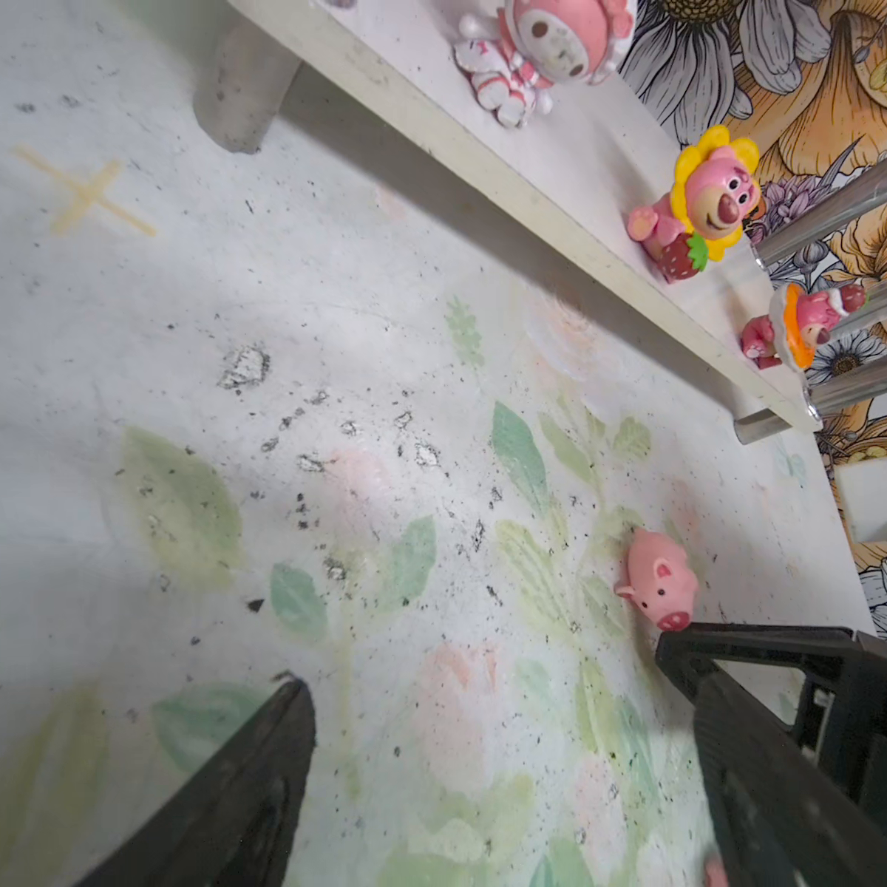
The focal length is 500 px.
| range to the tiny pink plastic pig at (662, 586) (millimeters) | 249 |
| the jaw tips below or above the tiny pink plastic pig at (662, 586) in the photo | below |
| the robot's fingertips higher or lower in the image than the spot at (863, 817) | higher |
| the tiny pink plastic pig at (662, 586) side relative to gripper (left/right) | right |
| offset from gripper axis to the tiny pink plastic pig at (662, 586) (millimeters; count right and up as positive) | [79, -91] |
